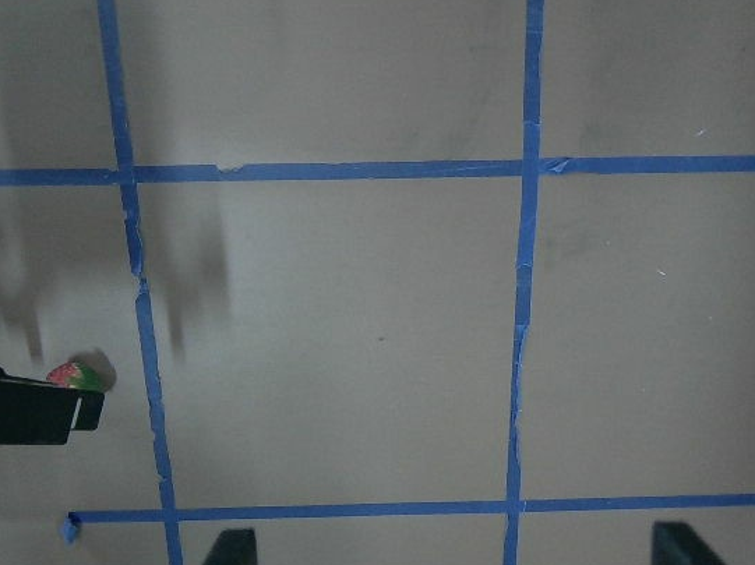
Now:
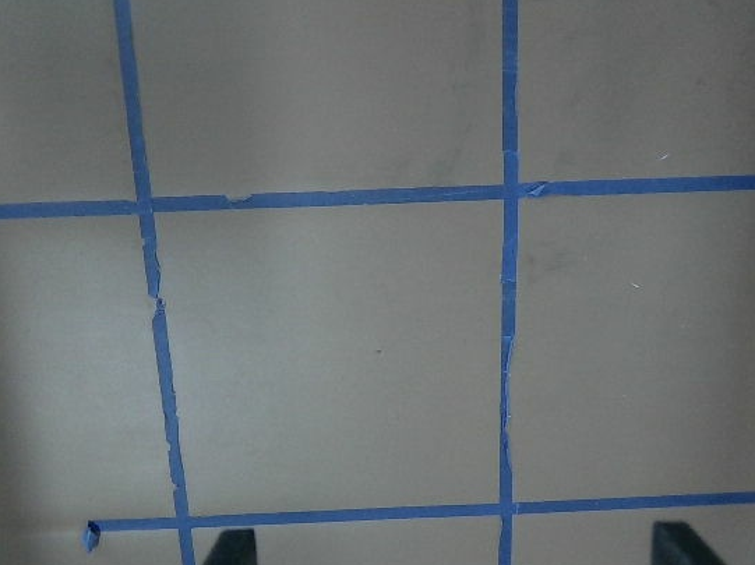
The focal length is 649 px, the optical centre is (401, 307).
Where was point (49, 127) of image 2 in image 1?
[19, 85]
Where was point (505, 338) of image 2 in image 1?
[519, 327]
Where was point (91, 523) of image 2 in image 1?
[71, 514]
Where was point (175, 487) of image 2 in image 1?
[160, 478]
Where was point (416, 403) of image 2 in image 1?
[420, 395]
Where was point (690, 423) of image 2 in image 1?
[712, 420]
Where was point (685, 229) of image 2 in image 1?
[719, 213]
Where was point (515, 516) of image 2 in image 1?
[522, 514]
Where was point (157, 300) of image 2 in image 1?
[140, 279]
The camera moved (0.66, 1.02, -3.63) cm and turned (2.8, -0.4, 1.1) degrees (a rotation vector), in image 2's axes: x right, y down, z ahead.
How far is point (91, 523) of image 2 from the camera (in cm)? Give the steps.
Match in image 1: (71, 514)
Lens distortion: small
Without the rotation = (71, 514) rotated by (-2.8, 0.4, -1.1) degrees = (75, 555)
Shift in y = 555 - 523 = 32 px
Pixels from centre = 555 - 307 = 248 px
Depth = (focal length * move down - pixels from centre * move ahead) / shift = (649 * 1.02 - 248 * (-3.63)) / 32 = (661.98 - (-900.24)) / 32 = 1562.22 / 32 = 48.8 cm
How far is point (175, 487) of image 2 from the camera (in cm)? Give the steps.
Match in image 1: (160, 478)
Lens distortion: small
Without the rotation = (160, 478) rotated by (-2.8, 0.4, -1.1) degrees = (165, 517)
Shift in y = 517 - 487 = 30 px
Pixels from centre = 517 - 307 = 210 px
Depth = (focal length * move down - pixels from centre * move ahead) / shift = (649 * 1.02 - 210 * (-3.63)) / 30 = (661.98 - (-762.3)) / 30 = 1424.28 / 30 = 47.5 cm
